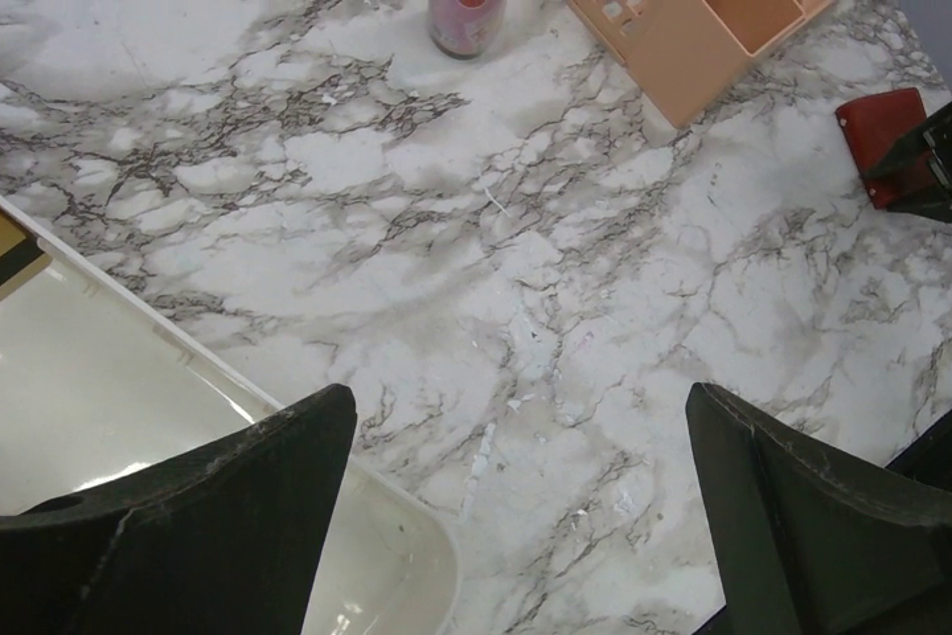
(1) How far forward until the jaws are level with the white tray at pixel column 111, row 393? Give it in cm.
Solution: 6.9 centimetres
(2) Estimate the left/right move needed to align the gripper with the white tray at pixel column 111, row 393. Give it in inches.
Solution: 8.0 inches left
